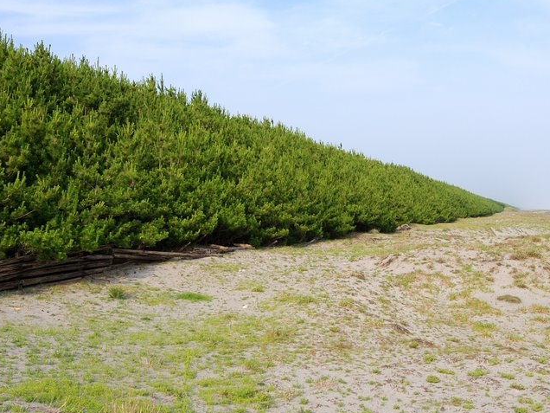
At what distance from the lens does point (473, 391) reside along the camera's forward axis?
270 inches

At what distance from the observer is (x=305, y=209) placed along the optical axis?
64.7ft

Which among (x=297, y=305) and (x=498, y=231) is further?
(x=498, y=231)

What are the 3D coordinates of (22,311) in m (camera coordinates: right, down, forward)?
(-4.69, 1.94, 9.71)

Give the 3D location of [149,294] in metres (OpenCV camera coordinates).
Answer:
(-2.84, 1.99, 11.63)

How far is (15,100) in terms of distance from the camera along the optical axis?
1238 cm

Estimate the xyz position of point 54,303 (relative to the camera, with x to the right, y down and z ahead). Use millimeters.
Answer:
(-4419, 1929, 10396)

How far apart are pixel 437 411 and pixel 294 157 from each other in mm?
16343

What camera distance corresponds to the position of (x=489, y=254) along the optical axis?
14.9 m

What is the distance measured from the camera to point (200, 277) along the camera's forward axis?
1322cm

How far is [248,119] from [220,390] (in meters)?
17.5

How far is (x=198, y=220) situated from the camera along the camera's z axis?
1522cm

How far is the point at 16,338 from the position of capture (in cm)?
822

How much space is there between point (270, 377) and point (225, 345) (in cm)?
159

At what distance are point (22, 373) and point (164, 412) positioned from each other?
2384 mm

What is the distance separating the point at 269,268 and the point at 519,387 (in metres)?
8.58

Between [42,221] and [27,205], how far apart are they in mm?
573

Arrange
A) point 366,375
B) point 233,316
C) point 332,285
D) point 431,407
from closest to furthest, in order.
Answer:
point 431,407 → point 366,375 → point 233,316 → point 332,285

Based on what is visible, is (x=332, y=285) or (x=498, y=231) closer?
(x=332, y=285)

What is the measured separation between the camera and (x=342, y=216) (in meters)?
21.4

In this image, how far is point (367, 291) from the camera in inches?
493

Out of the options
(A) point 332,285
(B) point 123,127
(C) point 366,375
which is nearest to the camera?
(C) point 366,375

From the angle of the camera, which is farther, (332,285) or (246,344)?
(332,285)
